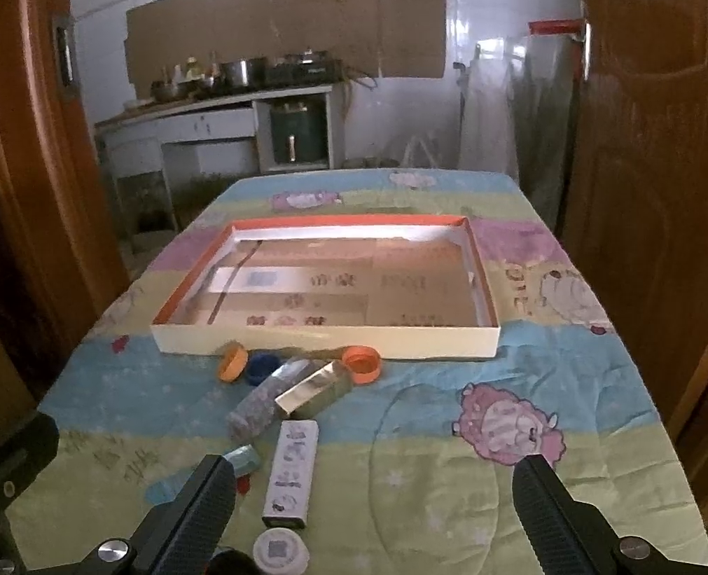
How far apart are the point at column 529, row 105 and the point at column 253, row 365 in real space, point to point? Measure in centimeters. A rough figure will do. 179
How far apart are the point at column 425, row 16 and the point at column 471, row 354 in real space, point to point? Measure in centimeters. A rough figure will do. 215
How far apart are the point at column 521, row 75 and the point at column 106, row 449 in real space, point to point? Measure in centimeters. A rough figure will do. 222
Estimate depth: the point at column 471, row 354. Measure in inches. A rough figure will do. 13
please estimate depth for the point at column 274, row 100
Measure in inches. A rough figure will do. 72
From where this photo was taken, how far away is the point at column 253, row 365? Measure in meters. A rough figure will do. 0.33
